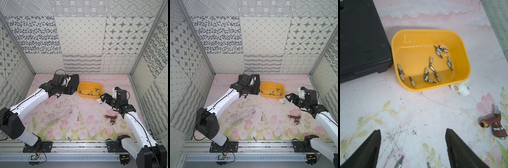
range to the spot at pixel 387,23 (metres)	0.302
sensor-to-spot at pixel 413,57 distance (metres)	0.316
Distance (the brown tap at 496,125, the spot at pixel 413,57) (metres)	0.385
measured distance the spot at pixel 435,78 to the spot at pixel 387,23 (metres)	0.238
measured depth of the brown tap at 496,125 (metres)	0.388
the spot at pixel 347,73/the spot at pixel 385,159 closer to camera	spot at pixel 347,73
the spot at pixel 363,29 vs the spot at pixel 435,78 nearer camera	spot at pixel 363,29
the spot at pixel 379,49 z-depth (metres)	0.214
